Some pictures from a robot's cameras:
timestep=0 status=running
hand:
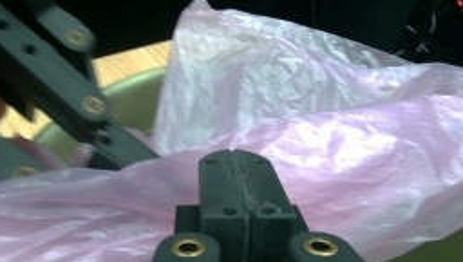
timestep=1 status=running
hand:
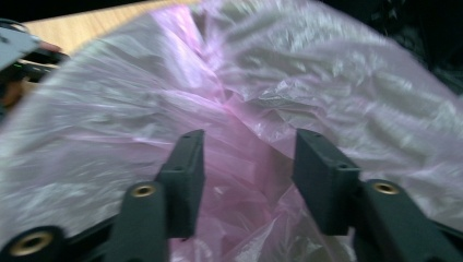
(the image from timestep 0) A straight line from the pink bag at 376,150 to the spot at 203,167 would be 4.6 cm long.
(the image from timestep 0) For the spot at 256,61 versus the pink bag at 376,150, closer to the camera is the pink bag at 376,150.
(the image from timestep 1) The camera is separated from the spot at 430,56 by 136.7 cm.
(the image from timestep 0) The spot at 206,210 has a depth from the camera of 7.8 cm.
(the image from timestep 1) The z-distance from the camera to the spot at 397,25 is 155.3 cm.
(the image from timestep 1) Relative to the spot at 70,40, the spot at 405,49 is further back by 112.2 cm.
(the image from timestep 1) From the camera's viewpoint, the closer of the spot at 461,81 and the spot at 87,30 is the spot at 87,30.
